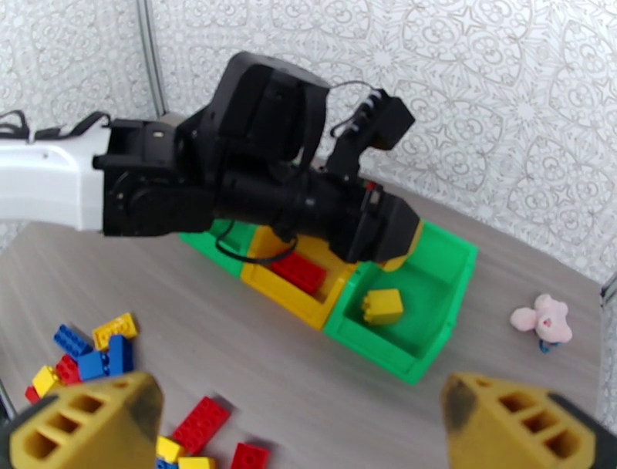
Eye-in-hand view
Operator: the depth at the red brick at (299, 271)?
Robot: around 15.9 inches
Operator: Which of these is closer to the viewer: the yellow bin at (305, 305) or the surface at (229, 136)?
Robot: the surface at (229, 136)
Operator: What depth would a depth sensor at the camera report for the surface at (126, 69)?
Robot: around 25.4 inches
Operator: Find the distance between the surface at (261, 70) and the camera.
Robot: around 6.5 inches
